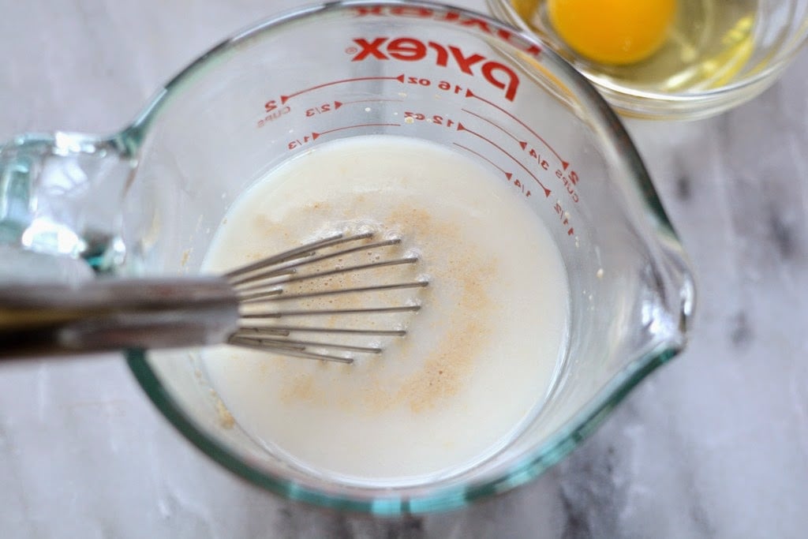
What distance is the white liquid near (443, 342) from the camera at?
313 mm or so.
Compute the depth of the whisk wire near (290, 272) in camera coordinates.
Looks like 310 mm.
farther from camera: the red measurement marking near (342, 81) or point (219, 15)?
Point (219, 15), it's more distant.
